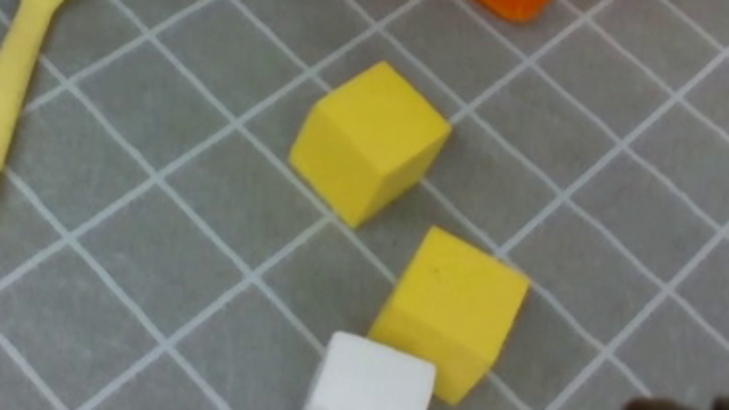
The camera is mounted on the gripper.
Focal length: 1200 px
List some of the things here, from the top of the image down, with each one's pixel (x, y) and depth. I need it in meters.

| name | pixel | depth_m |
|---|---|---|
| yellow cube | [375, 137] | 0.401 |
| yellow cube | [454, 307] | 0.372 |

